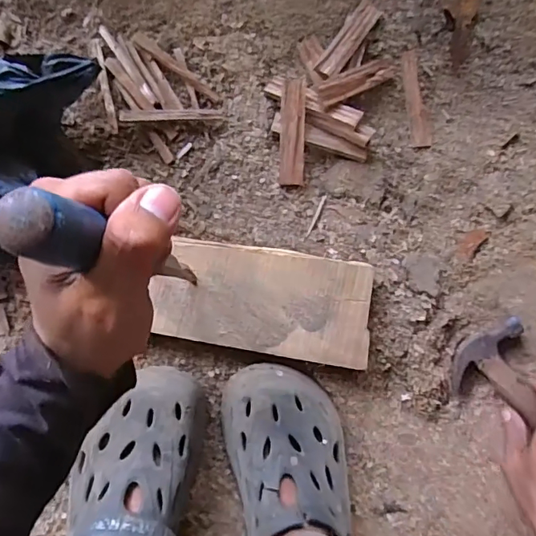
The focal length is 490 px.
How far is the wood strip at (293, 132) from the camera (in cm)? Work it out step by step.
Opposite edges: (293, 78), (291, 186)
Actual span ≈ 12.0 cm
Span in the image = √((293 − 291)² + (186 − 78)²) = 108 px
Distance from the camera = focal length × actual span / span in the image = 490 × 12.0 / 108 = 54.4 cm
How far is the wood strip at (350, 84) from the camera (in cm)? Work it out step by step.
Opposite edges: (318, 99), (394, 65)
Actual span ≈ 9.5 cm
Span in the image = √((394 − 318)² + (99 − 65)²) = 83 px
Distance from the camera = focal length × actual span / span in the image = 490 × 9.5 / 83 = 56.1 cm
